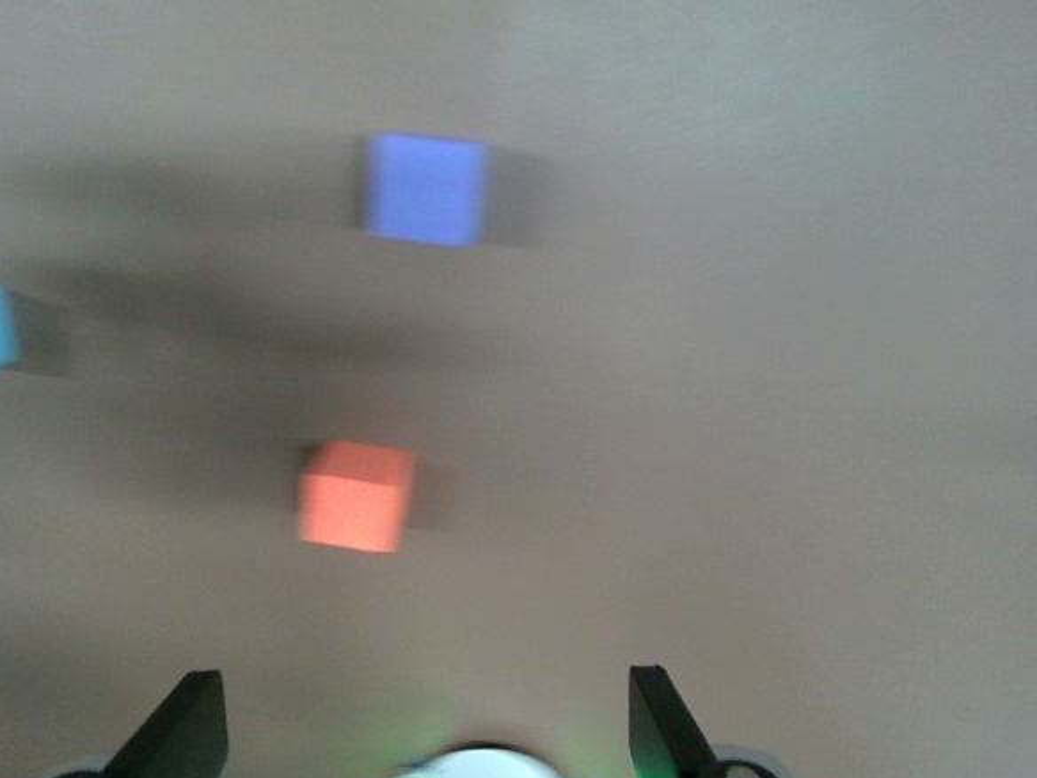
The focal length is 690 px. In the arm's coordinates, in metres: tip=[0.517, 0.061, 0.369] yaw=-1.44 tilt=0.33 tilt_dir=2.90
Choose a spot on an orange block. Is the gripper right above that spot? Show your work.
Orange block: at (356, 484)
Spot straight below the gripper: (515, 303)
Error right in the picture ≈ -0.114 m
Error up in the picture ≈ -0.125 m
Picture right, in the arm's axes = (cos(yaw), sin(yaw)) = (cos(-1.44), sin(-1.44)) = (0.130, -0.991)
Picture up, in the arm's axes = (-sin(yaw), cos(yaw)) = (0.991, 0.130)
Move = error right × picture right + error up × picture up = -0.114 × (0.130, -0.991) + (-0.125) × (0.991, 0.130) = (-0.139, 0.097) m
Target = tip + move = (0.517, 0.061) + (-0.139, 0.097) = (0.378, 0.158) m
Distance to move = √((-0.139)² + 0.097²) = 0.169 m
Lined up (within 0.02 m)? 0.169 ≥ 0.02, so no
